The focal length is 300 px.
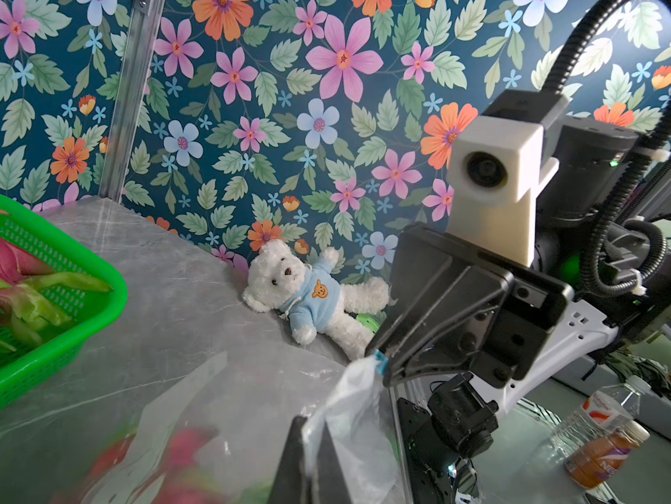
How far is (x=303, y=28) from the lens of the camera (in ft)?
1.90

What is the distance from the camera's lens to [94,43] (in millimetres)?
489

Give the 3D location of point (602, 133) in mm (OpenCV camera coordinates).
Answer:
(160, -66, 195)

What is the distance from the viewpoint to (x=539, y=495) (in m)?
0.60

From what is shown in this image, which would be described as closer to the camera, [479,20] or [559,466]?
[479,20]

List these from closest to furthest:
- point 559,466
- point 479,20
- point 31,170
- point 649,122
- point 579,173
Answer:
point 579,173 → point 31,170 → point 479,20 → point 649,122 → point 559,466

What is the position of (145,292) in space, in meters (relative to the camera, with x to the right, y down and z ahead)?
(-0.322, 0.064, 0.485)

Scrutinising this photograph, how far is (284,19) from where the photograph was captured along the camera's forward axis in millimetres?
573

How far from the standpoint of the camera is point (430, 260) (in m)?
0.19

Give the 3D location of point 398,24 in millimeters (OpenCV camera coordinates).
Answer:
(114, -394, 579)

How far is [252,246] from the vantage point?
2.426ft

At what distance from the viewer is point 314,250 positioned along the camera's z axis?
74.0 centimetres

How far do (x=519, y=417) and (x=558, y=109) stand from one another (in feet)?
2.92

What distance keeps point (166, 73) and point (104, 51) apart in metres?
0.11

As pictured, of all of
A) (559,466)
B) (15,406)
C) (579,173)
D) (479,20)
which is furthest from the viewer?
(559,466)

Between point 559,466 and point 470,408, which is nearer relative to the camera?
point 470,408

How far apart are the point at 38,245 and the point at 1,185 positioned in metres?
0.20

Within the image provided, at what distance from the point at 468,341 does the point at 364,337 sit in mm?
443

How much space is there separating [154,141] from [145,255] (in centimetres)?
26.0

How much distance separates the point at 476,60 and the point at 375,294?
472 millimetres

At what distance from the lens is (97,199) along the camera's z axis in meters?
0.61

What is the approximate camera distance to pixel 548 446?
0.76 m
